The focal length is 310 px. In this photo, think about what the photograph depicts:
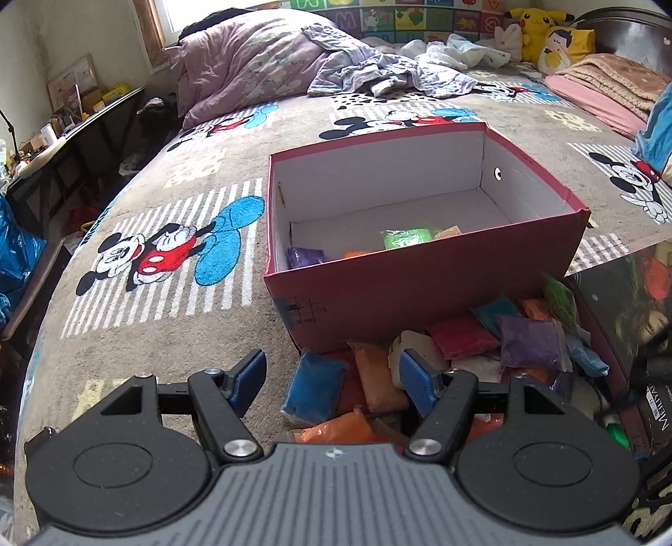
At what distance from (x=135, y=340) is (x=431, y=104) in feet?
2.76

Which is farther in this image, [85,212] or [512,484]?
[85,212]

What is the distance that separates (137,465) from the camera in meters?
0.05

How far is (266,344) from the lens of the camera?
0.972ft

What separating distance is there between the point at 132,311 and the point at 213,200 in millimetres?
247

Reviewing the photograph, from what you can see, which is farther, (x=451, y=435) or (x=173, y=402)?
(x=173, y=402)

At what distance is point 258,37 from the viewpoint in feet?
2.91

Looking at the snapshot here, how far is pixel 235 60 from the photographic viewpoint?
90.5 cm

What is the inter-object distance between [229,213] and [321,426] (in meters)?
0.37

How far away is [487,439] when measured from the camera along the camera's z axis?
0.06m

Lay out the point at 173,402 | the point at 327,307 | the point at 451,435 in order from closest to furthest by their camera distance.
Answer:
1. the point at 451,435
2. the point at 173,402
3. the point at 327,307

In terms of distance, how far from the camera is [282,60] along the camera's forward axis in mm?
905

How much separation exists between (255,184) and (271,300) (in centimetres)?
27.9

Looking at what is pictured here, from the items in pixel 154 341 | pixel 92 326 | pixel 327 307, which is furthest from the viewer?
pixel 92 326

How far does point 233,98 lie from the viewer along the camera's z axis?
925mm

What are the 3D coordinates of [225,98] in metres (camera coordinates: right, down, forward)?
(-0.376, -0.632, 0.921)

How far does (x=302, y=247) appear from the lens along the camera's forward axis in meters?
0.38

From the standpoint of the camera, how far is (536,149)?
499 millimetres

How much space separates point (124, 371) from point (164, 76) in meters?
1.70

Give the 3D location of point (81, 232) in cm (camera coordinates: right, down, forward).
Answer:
(-124.1, -23.4, 117.3)

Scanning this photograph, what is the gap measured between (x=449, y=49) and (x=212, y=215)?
1.27 m

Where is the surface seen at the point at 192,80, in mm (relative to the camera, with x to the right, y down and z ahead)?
(-537, -762, 939)

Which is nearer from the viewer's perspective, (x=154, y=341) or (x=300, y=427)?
(x=300, y=427)
